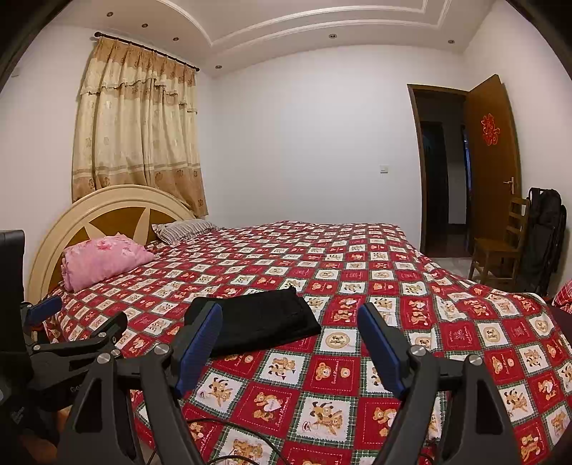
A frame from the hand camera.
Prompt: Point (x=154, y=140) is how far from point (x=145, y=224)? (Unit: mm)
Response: I'd say 825 mm.

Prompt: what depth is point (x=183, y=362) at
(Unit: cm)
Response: Looks like 8.0 cm.

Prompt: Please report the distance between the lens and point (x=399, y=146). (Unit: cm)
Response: It's about 201.7 cm away.

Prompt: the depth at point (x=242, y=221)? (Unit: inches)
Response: The depth is 107.3 in.

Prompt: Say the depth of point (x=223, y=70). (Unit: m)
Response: Approximately 2.245 m.

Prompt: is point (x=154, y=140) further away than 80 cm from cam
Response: Yes

